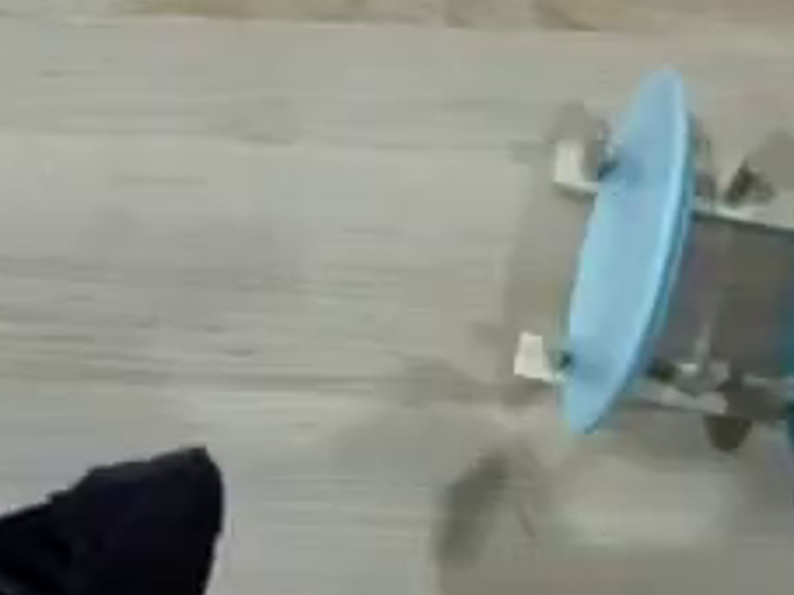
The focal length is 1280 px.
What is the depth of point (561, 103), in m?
0.465
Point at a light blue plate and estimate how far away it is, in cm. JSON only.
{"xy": [645, 232], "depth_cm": 36.6}
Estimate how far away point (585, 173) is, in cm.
44.6
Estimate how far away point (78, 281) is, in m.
0.468
